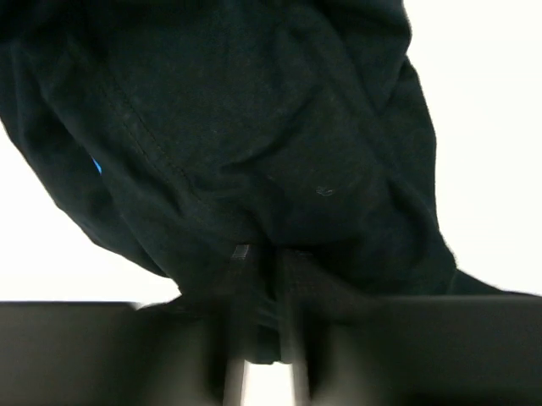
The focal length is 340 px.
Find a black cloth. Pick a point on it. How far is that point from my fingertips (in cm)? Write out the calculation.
Where the fingertips would meet: pixel (268, 248), depth ≈ 14.9 cm
Black cloth: pixel (241, 122), depth ≈ 12.1 cm
Forward = object depth - fingertip depth = 12.1 - 14.9 = -2.8 cm
Right of the fingertips ≈ -1.0 cm
Down from the fingertips ≈ -5.0 cm
Straight-line distance = sqrt(forward^2 + right^2 + down^2) = sqrt((-2.8)^2 + (-1.0)^2 + (-5.0)^2) = 5.8 cm
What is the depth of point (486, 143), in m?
0.177
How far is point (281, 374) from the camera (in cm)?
22.0
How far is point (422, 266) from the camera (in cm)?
13.6
